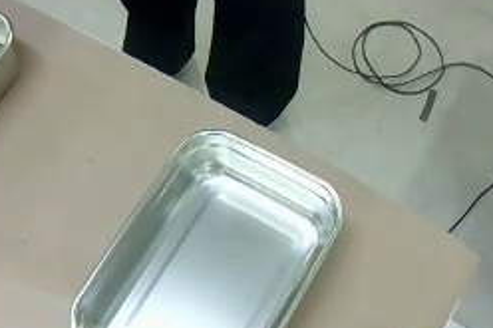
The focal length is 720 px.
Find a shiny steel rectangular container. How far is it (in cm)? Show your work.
Position in the image: (195, 289)
Edges: (130, 219), (287, 320)
Apparent size = √((287 - 130)² + (320 - 219)²) = 187 px
Real size ≈ 13.0 cm
Distance from the camera = focal length × real size / apparent size = 720 × 13.0 / 187 = 50.1 cm
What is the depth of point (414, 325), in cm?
50.2
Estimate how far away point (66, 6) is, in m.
1.768
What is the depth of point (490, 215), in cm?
147.2
